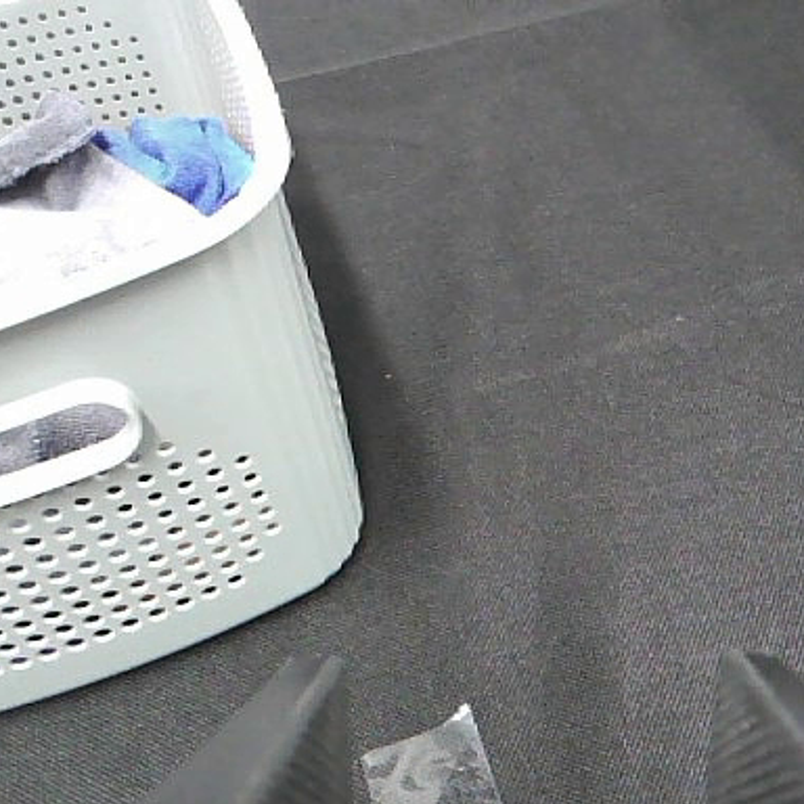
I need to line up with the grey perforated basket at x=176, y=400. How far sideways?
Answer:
4.3 inches left.
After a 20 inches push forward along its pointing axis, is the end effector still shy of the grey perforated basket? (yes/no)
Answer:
No.
